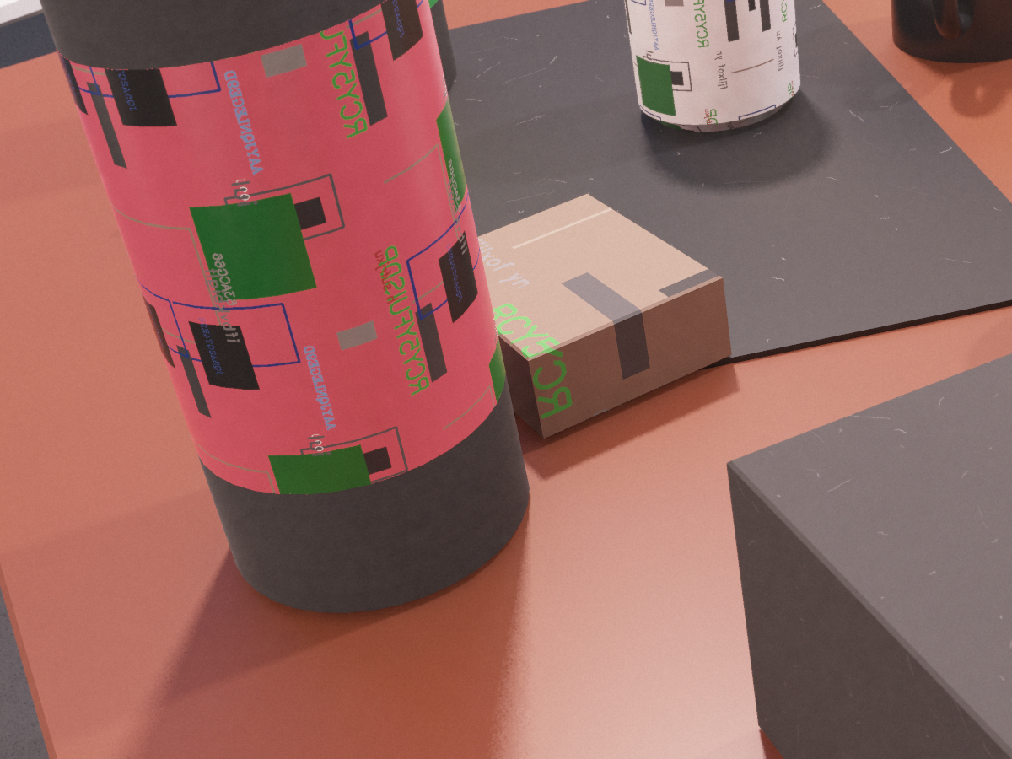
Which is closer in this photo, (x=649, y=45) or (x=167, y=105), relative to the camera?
(x=167, y=105)

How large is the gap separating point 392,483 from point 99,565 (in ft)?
0.373

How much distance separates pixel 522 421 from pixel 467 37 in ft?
1.174

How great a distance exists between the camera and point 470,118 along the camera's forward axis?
2.238 ft

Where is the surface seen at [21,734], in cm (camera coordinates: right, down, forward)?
(-43.8, 32.2, 136.9)

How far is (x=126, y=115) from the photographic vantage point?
33.5 centimetres

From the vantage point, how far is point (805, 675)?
1.002ft

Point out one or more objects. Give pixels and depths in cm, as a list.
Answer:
- box (596,312): 45.6 cm

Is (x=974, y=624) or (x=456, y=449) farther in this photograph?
(x=456, y=449)

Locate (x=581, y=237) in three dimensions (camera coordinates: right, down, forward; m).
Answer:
(0.025, -0.047, 0.500)

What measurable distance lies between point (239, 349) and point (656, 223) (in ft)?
0.784

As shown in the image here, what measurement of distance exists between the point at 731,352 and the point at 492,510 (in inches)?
4.41

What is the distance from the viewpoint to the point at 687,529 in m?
0.412

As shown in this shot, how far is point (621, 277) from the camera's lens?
472 millimetres

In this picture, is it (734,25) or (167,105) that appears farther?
(734,25)

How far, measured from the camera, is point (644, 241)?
48.9 centimetres

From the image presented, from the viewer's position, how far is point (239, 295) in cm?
35.3

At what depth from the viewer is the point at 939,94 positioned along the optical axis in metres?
0.621
